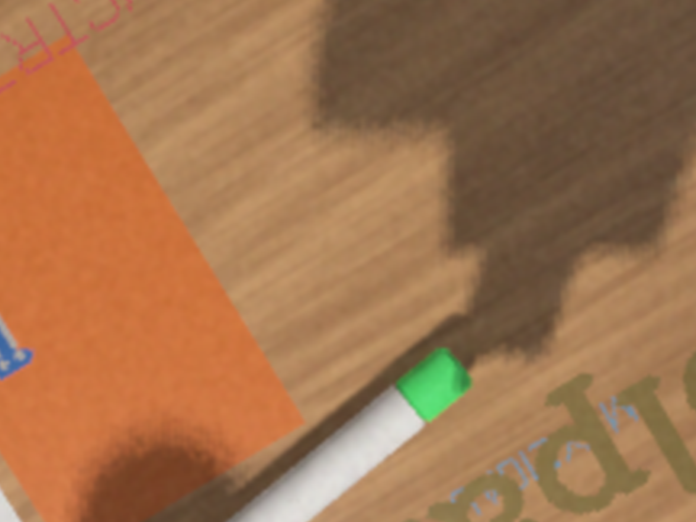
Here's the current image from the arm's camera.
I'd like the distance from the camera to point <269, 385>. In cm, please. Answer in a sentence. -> Looking through the camera, point <269, 385> is about 17.6 cm away.
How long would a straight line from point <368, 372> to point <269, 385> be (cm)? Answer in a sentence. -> Measured in 3D, the distance from point <368, 372> to point <269, 385> is 2.0 cm.
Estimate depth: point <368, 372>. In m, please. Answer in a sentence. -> The distance between the lens and point <368, 372> is 0.176 m.
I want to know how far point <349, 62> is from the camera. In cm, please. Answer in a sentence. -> Point <349, 62> sits 18.0 cm from the camera.
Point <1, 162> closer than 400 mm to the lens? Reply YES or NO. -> YES
